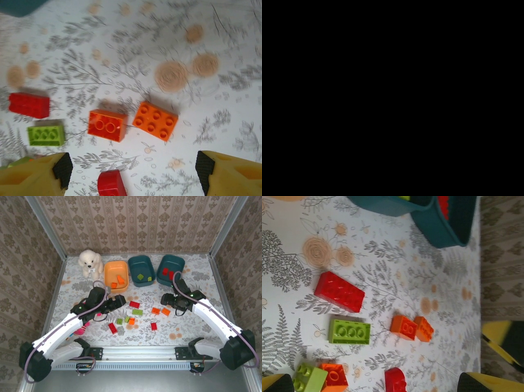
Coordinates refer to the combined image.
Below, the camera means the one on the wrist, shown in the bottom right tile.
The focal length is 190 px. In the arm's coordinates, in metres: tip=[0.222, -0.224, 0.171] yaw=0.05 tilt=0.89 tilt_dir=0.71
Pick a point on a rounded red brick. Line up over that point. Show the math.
Rounded red brick: at (395, 384)
Where the gripper would land: (274, 350)
Gap right in the picture ≈ 0.181 m
Gap up in the picture ≈ -0.075 m
Picture right, in the arm's axes = (cos(yaw), sin(yaw)) = (cos(0.05), sin(0.05)) = (0.999, 0.050)
Picture up, in the arm's axes = (-sin(yaw), cos(yaw)) = (-0.050, 0.999)
Move = gap right × picture right + gap up × picture up = 0.181 × (0.999, 0.050) + (-0.075) × (-0.050, 0.999) = (0.185, -0.066) m
New position = tip + move = (0.222, -0.224) + (0.185, -0.066) = (0.407, -0.290) m
Distance to move = √(0.185² + (-0.066)²) = 0.196 m
Lined up before the move (within 0.02 m)? 0.196 ≥ 0.02, so no
